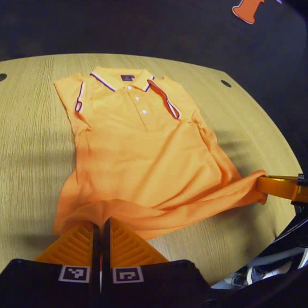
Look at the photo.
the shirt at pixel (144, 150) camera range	11.0 in.
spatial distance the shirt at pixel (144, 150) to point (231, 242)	9.3 in.
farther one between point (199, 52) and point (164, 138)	Point (199, 52).
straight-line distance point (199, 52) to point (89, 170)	29.0 in.
